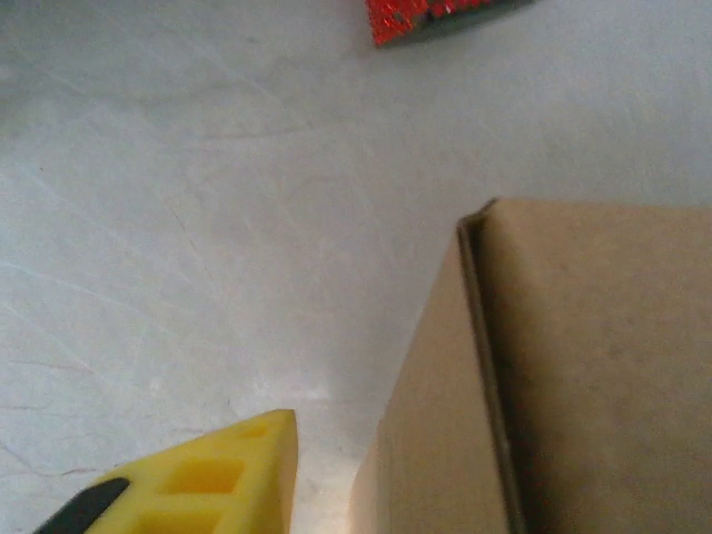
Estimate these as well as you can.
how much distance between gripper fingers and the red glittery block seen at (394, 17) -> 3 in
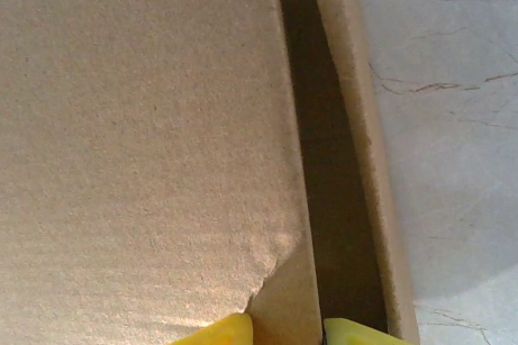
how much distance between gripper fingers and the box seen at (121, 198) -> 3 in
